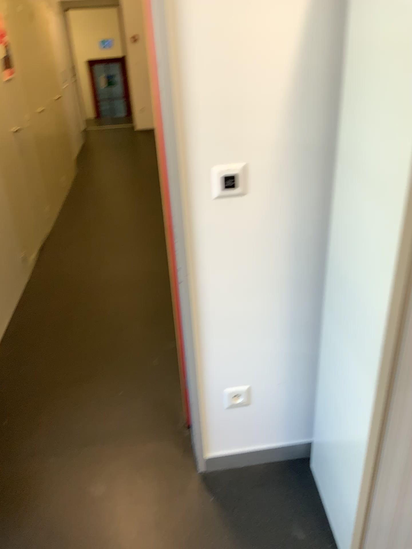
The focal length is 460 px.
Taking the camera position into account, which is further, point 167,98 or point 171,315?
point 171,315

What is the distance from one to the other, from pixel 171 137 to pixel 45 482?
4.62ft

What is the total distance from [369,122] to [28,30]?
3953 mm

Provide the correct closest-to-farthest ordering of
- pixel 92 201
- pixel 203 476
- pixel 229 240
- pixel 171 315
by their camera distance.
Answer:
pixel 229 240 → pixel 203 476 → pixel 171 315 → pixel 92 201

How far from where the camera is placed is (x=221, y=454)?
177 centimetres

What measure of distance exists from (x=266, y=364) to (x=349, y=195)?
719mm

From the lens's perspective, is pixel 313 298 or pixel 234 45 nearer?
pixel 234 45

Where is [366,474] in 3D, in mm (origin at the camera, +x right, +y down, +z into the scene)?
(440, 559, 1241)

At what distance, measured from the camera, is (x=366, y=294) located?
41.8 inches

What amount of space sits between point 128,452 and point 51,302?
1.44 m

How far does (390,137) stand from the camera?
0.88m

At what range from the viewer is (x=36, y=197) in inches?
149

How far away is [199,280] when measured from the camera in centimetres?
142

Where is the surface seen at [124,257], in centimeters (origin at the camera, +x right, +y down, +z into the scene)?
(-63, -9, 358)

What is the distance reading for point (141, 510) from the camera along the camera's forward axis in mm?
1644

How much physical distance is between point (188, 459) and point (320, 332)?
77cm

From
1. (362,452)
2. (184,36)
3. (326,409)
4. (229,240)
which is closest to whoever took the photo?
(184,36)

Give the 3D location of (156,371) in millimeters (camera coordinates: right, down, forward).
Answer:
(-248, 525, 2334)

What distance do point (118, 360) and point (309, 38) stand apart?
1820 millimetres

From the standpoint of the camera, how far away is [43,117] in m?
4.31

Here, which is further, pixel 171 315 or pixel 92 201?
pixel 92 201

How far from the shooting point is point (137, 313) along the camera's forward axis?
112 inches

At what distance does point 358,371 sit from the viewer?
1164mm
